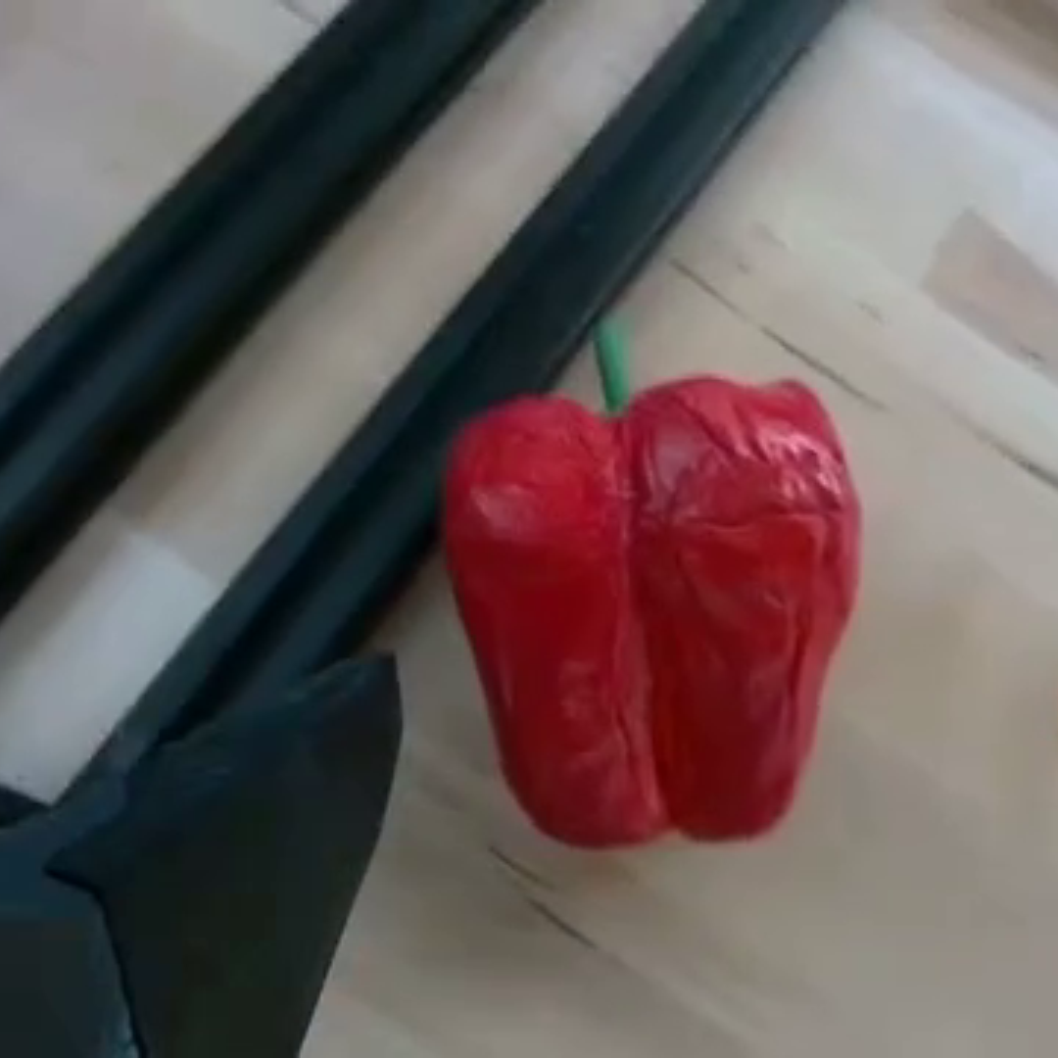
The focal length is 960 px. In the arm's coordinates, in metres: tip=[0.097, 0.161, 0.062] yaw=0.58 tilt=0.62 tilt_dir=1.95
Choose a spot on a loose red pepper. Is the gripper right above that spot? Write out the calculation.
Loose red pepper: at (656, 601)
Going straight down, the gripper lands at: (699, 721)
Offset right in the picture ~ -0.007 m
Offset up in the picture ~ 0.017 m
Picture right, in the arm's axes = (cos(yaw), sin(yaw)) = (cos(0.58), sin(0.58)) = (0.836, 0.548)
Picture up, in the arm's axes = (-sin(yaw), cos(yaw)) = (-0.548, 0.836)
Move = offset right * picture right + offset up * picture up = -0.007 * (0.836, 0.548) + 0.017 * (-0.548, 0.836) = (-0.015, 0.010) m
New position = tip + move = (0.097, 0.161) + (-0.015, 0.010) = (0.082, 0.171) m
Distance to move = sqrt((-0.015)**2 + 0.010**2) = 0.018 m
Lined up (within 0.02 m)? 0.018 < 0.02, so yes
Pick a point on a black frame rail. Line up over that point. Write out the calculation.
Black frame rail: at (501, 345)
Going straight down, the gripper lands at: (699, 721)
Offset right in the picture ~ -0.032 m
Offset up in the picture ~ 0.074 m
Picture right, in the arm's axes = (cos(yaw), sin(yaw)) = (cos(0.58), sin(0.58)) = (0.836, 0.548)
Picture up, in the arm's axes = (-sin(yaw), cos(yaw)) = (-0.548, 0.836)
Move = offset right * picture right + offset up * picture up = -0.032 * (0.836, 0.548) + 0.074 * (-0.548, 0.836) = (-0.067, 0.044) m
New position = tip + move = (0.097, 0.161) + (-0.067, 0.044) = (0.030, 0.205) m
Distance to move = sqrt((-0.067)**2 + 0.044**2) = 0.080 m
Lined up to begin with (within 0.02 m)? 0.080 >= 0.02, so no
